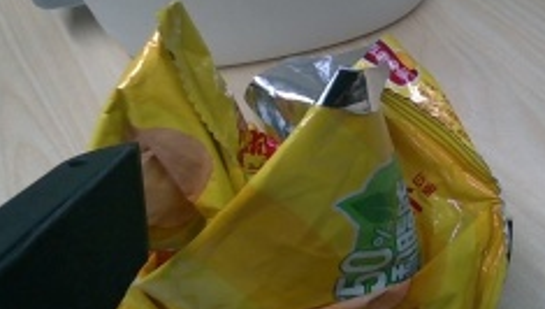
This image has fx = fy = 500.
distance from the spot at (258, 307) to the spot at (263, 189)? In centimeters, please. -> 3.3
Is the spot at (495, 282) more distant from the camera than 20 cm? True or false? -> False.
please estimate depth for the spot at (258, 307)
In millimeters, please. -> 112
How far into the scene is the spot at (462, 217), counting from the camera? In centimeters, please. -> 13.1
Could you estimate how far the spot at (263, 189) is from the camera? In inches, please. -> 3.6
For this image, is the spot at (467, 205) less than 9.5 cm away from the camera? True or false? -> False.
